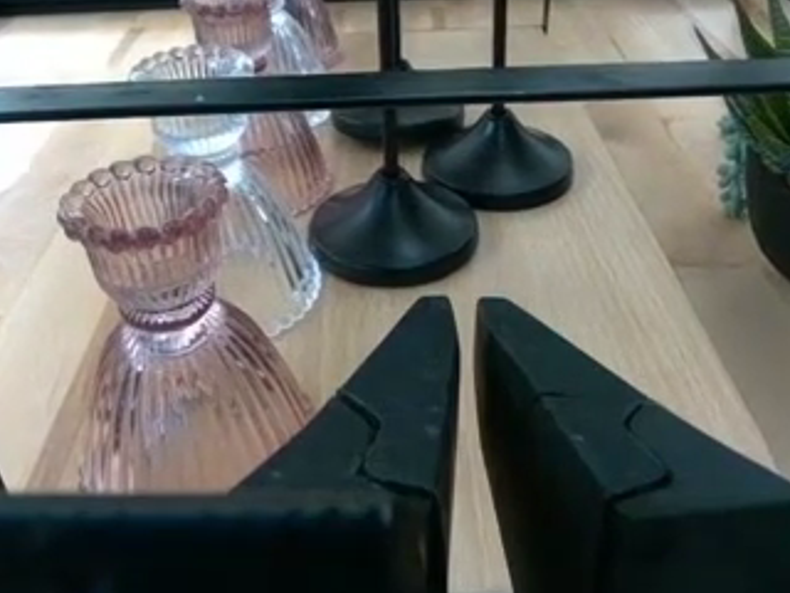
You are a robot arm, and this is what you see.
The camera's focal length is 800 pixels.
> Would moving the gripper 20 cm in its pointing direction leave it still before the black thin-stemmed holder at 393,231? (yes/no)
Yes
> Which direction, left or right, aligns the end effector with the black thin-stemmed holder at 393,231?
left
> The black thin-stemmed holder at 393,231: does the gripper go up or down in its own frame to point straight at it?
Down
